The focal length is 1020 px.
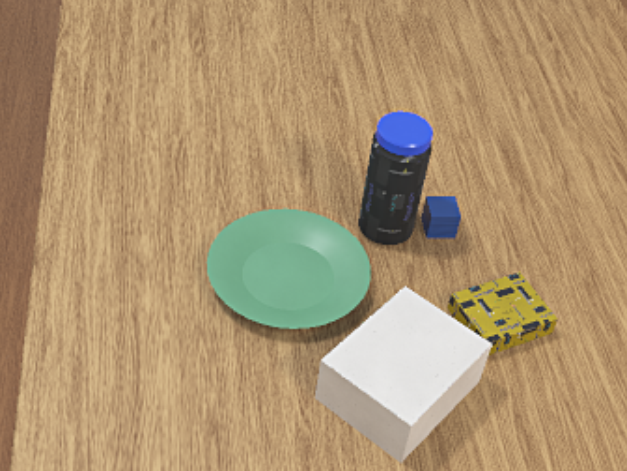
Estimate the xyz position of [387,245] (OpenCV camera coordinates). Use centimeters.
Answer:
(8.3, 1.2, 114.3)

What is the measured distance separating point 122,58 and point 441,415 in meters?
0.67

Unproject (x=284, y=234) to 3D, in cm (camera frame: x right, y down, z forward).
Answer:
(-3.2, -0.1, 112.9)

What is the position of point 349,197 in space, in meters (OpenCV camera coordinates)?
(0.043, -0.045, 1.195)

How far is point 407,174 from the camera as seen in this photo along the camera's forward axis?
106.3 cm

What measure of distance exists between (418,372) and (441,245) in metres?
0.24

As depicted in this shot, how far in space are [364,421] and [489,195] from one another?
391 millimetres

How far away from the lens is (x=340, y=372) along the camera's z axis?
0.93 m

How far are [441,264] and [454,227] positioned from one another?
1.92 inches

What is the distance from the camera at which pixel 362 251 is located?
1106 mm

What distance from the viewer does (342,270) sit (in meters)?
1.10

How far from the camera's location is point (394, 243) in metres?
1.14

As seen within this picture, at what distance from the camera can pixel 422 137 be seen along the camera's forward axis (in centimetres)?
105.1

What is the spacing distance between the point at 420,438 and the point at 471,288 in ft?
0.64

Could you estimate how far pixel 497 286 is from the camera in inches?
42.50

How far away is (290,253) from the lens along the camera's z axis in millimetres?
1115

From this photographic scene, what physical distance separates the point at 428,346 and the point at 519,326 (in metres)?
0.13

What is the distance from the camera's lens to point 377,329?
38.32 inches
